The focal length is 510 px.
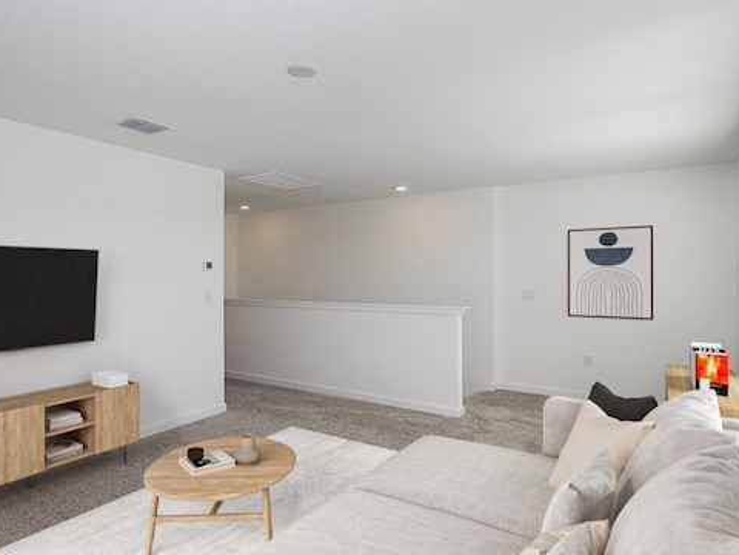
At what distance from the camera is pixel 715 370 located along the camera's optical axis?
11.4ft

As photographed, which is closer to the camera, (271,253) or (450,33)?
(450,33)

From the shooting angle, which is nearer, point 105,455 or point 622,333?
point 105,455

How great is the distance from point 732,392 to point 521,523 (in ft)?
7.58

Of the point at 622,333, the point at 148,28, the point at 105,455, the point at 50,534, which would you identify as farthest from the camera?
the point at 622,333

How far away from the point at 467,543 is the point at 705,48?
2411 millimetres

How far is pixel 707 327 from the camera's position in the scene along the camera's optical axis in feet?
17.1

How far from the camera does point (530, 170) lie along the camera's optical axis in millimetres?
5180

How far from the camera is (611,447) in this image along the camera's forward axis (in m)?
2.00

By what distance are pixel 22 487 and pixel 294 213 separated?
5.17m

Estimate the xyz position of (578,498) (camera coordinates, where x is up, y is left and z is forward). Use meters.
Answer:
(-0.58, -0.54, 1.39)

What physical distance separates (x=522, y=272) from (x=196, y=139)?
13.0ft

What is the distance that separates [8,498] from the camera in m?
2.95

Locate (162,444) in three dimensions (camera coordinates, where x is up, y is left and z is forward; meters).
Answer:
(-1.36, 1.68, 4.00)

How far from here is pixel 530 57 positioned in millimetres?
2521

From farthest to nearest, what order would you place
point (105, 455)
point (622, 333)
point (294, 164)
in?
point (622, 333) → point (294, 164) → point (105, 455)

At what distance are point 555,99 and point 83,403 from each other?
12.0 ft

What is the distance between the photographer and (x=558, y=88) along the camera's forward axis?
2.95 metres

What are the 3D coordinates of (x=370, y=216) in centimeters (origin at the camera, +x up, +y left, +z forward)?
(83, 0, 696)

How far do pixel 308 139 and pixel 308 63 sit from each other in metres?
1.39

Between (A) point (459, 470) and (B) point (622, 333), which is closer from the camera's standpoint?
(A) point (459, 470)

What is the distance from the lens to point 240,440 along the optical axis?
2.80 m

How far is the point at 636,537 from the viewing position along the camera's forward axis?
111 cm
